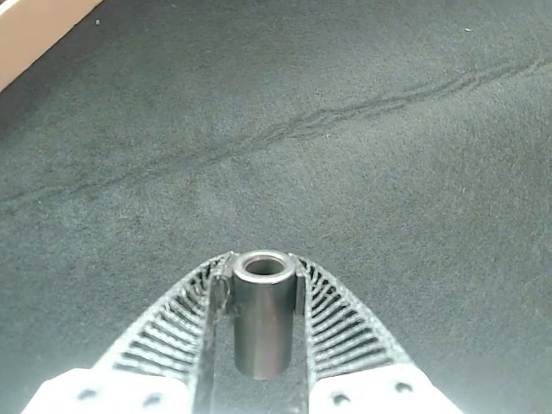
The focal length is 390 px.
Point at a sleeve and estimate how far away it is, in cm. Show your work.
Pixel: (263, 320)
Edge pixels: (254, 378), (267, 250)
Apparent size = sqrt((267 - 254)^2 + (378 - 250)^2) = 129 px
Actual size ≈ 4.3 cm
Depth = focal length * actual size / apparent size = 390 * 4.3 / 129 = 13.0 cm
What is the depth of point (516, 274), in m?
0.243
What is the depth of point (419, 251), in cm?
24.3
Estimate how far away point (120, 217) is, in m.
0.229
